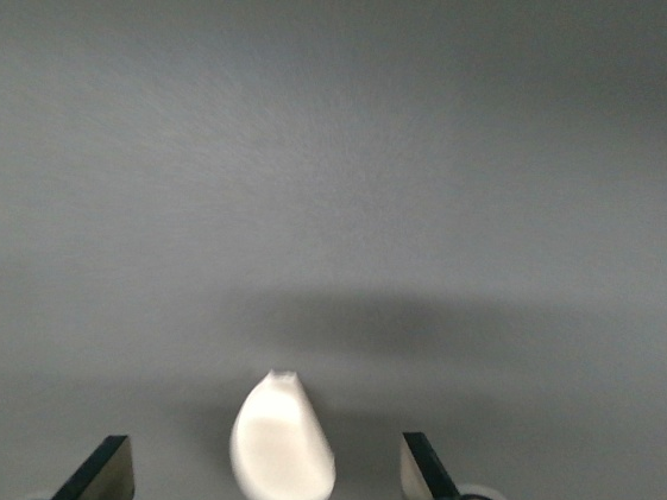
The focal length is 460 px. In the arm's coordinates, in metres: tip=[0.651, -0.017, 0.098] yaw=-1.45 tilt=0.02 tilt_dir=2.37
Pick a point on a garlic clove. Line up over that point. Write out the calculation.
Garlic clove: at (282, 449)
Where the gripper would land: (279, 395)
Error right in the picture ≈ 0.001 m
Error up in the picture ≈ -0.026 m
Picture right, in the arm's axes = (cos(yaw), sin(yaw)) = (cos(-1.45), sin(-1.45)) = (0.121, -0.993)
Picture up, in the arm's axes = (-sin(yaw), cos(yaw)) = (0.993, 0.121)
Move = error right × picture right + error up × picture up = 0.001 × (0.121, -0.993) + (-0.026) × (0.993, 0.121) = (-0.026, -0.004) m
Goal = tip + move = (0.651, -0.017) + (-0.026, -0.004) = (0.625, -0.021) m
Length of the move = √((-0.026)² + (-0.004)²) = 0.026 m
Lined up already (within 0.02 m)? 0.026 ≥ 0.02, so no
